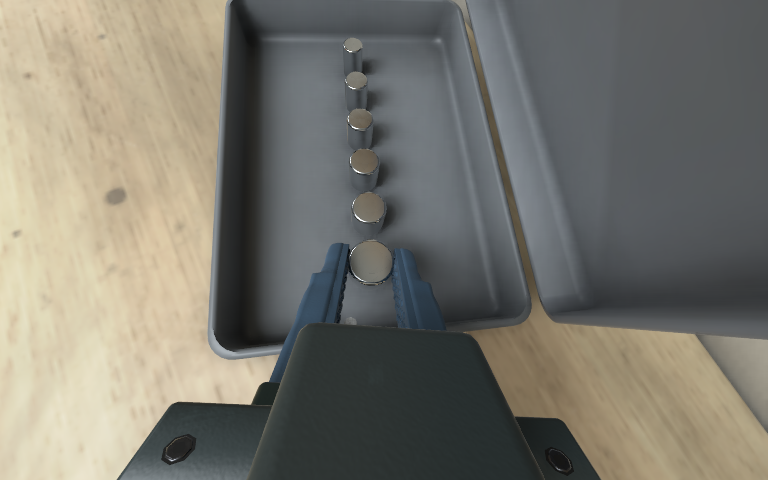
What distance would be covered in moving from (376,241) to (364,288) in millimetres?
30

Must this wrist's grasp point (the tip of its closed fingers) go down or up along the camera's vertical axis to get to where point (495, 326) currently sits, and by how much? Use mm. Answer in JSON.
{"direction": "down", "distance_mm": 41}

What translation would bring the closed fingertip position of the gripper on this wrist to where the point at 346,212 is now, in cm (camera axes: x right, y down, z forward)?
(-2.1, -3.2, 4.9)

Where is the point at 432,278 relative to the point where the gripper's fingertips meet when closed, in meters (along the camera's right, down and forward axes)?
(0.043, 0.017, 0.042)

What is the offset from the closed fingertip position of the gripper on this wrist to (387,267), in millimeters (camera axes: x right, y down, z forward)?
(10, 4, -14)

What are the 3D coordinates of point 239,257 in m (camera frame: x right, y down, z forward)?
(-0.099, 0.012, 0.195)

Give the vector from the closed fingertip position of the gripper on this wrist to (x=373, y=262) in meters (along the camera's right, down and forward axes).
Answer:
(0.002, 0.001, -0.014)

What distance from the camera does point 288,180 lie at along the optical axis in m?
0.220

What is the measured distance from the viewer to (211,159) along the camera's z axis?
224mm

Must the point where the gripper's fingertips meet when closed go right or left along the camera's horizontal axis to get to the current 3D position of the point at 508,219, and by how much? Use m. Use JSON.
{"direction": "right", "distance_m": 0.091}

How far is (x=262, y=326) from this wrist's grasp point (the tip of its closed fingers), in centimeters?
8.9

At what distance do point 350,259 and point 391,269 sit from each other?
2.3 centimetres

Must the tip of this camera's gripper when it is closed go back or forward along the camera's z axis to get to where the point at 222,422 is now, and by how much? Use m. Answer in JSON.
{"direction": "back", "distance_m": 0.116}

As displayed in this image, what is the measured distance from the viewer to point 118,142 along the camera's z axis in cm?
22.0

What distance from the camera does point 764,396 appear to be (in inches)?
7.93

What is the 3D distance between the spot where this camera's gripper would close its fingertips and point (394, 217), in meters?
0.061

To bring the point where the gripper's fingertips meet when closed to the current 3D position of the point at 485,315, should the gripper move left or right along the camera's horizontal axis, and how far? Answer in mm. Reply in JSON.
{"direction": "right", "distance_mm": 81}

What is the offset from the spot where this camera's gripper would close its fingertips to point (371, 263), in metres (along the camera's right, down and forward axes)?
(0.001, 0.002, -0.014)

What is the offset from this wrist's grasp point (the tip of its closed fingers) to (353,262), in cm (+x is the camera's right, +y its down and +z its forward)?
(-0.9, 0.1, -1.5)

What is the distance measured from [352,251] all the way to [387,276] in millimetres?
23
